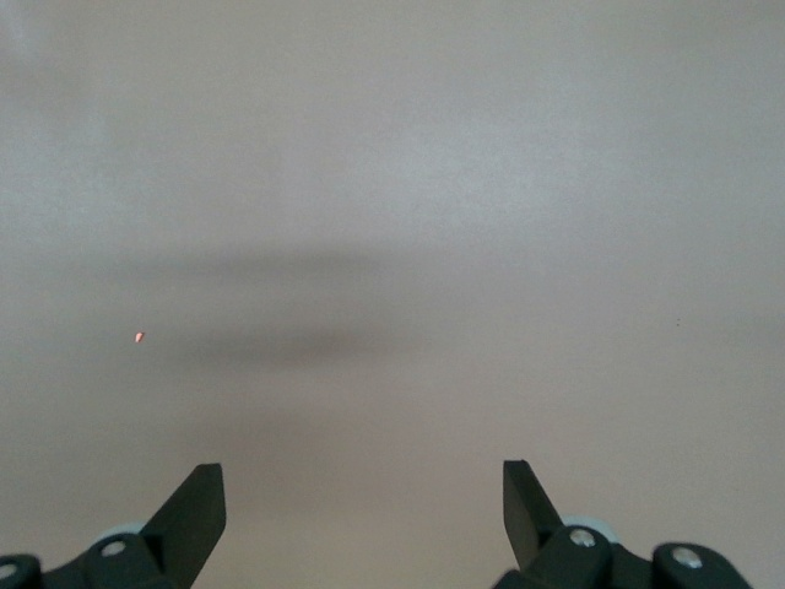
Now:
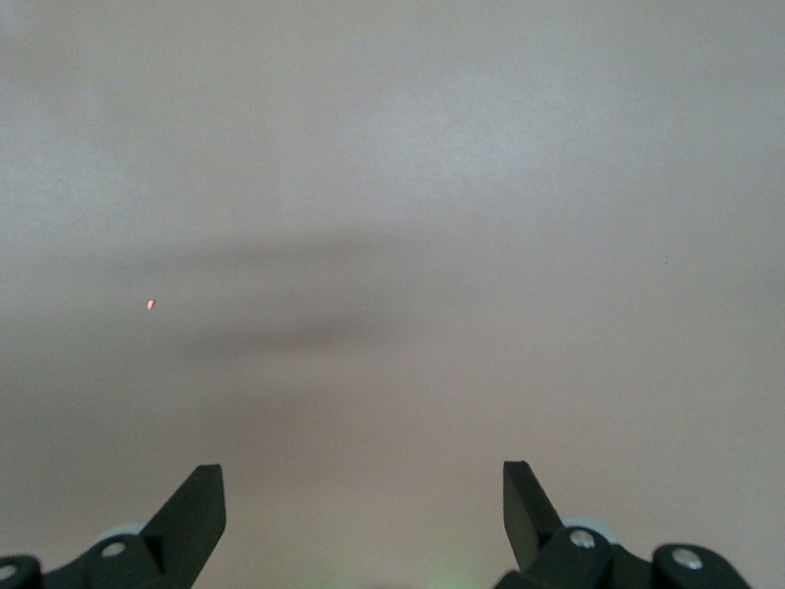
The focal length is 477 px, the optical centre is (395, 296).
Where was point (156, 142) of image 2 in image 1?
[157, 172]
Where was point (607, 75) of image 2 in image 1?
[624, 133]
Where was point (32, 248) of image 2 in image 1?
[19, 272]
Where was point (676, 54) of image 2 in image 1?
[694, 117]
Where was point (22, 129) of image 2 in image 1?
[21, 151]
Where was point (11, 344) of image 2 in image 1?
out of view
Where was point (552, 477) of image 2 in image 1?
hidden
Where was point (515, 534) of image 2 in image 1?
on the gripper
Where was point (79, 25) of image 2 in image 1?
[89, 51]
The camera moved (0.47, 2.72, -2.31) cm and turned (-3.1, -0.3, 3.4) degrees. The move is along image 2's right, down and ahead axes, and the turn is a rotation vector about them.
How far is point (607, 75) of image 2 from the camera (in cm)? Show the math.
Match in image 1: (624, 133)
Lens distortion: small
Corrected for the turn = (624, 133) rotated by (3.1, 0.3, -3.4) degrees = (621, 89)
Disparity in x = 621 - 607 = 14 px
Pixels from centre = 621 - 395 = 226 px
Depth = (focal length * move right - pixels from centre * move ahead) / disparity = (477 * 0.47 - 226 * (-2.31)) / 14 = (224.19 - (-522.06)) / 14 = 746.25 / 14 = 53.3 cm
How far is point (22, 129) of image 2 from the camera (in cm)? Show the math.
Match in image 1: (21, 151)
Lens distortion: small
Corrected for the turn = (21, 151) rotated by (3.1, 0.3, -3.4) degrees = (10, 146)
Disparity in y = 146 - 129 = 17 px
Pixels from centre = 146 - 296 = -150 px
Depth = (focal length * move down - pixels from centre * move ahead) / disparity = (477 * 2.72 - (-150) * (-2.31)) / 17 = (1297.44 - 346.5) / 17 = 950.94 / 17 = 55.9 cm
